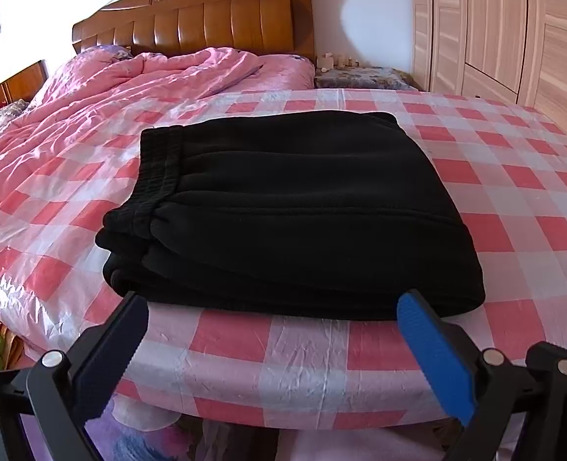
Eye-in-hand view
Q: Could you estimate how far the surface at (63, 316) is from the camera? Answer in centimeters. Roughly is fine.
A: 22 cm.
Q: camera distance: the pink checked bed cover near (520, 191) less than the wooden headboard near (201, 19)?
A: Yes.
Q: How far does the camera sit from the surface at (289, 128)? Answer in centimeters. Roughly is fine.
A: 31 cm.
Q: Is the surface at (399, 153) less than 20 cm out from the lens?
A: No.
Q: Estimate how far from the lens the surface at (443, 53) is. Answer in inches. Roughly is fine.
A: 42 in.
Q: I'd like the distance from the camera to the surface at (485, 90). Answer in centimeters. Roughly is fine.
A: 78 cm.
